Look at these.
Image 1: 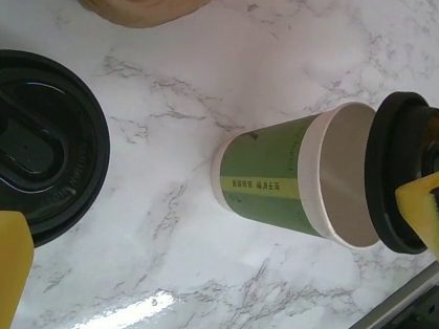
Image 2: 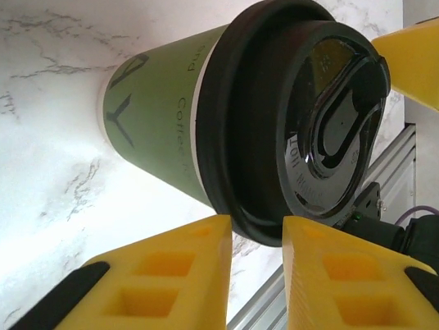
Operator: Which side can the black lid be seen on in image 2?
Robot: right
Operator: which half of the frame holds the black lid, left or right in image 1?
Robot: right
